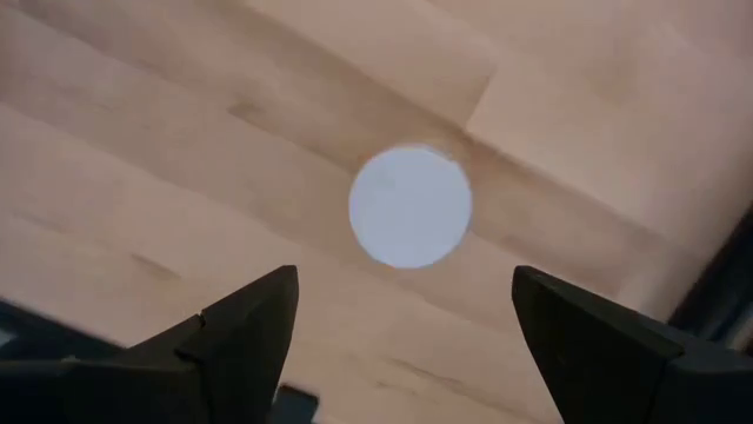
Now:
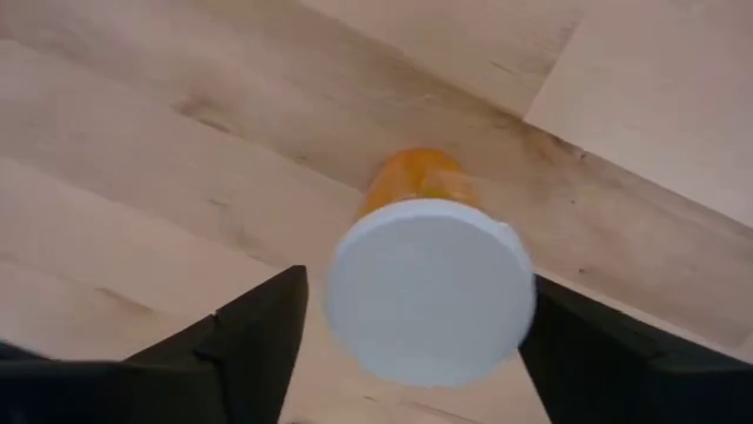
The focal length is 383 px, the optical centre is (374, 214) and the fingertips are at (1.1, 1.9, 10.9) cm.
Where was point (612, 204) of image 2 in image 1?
[523, 191]
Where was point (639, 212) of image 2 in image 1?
[541, 197]
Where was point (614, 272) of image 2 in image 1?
[528, 240]
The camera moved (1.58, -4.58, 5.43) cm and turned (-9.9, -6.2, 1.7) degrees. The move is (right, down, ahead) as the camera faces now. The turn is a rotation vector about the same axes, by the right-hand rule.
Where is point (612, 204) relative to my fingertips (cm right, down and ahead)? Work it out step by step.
Match in image 1: (523, 191)
Lens distortion: small
With the camera's turn undone = (523, 191) rotated by (9.9, 6.2, -1.7) degrees = (576, 115)
Disparity in y = 115 - 204 = -89 px
Pixels from centre = 115 - 214 = -99 px
Depth = (focal length · move down - pixels from centre · move ahead) / disparity = (383 · (-4.58) - (-99) · 5.43) / (-89) = (-1754.14 - (-537.57)) / (-89) = -1216.57 / (-89) = 13.7 cm
Right of the camera = (x - centre x) · depth / focal length = (612 - 374) · 13.7 / 383 = 8.5 cm
Down from the camera = (y - centre y) · depth / focal length = (204 - 214) · 13.7 / 383 = -0.4 cm
Offset = (right, down, depth) - fingertips = (8.5, -0.4, 13.7) - (1.1, 1.9, 10.9) = (7.4, -2.3, 2.8) cm
Between the fingers? no
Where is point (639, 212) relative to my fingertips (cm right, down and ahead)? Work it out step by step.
Match in image 1: (541, 197)
Lens distortion: small
With the camera's turn undone = (541, 197) rotated by (9.9, 6.2, -1.7) degrees = (596, 120)
Disparity in y = 120 - 212 = -92 px
Pixels from centre = 120 - 214 = -94 px
Depth = (focal length · move down - pixels from centre · move ahead) / disparity = (383 · (-4.58) - (-94) · 5.43) / (-92) = (-1754.14 - (-510.42)) / (-92) = -1243.72 / (-92) = 13.5 cm
Right of the camera ≈ 9.5 cm
Down from the camera ≈ -0.1 cm
Offset = (right, down, depth) - fingertips = (9.5, -0.1, 13.5) - (1.1, 1.9, 10.9) = (8.4, -2.0, 2.6) cm
Between the fingers? no
